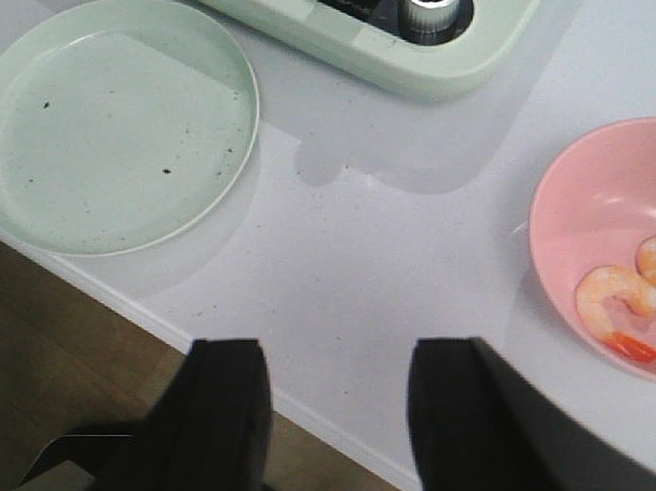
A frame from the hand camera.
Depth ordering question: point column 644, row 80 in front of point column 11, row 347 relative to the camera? Yes
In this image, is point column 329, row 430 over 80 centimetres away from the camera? No
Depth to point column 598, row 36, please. Roughly 41.1 centimetres
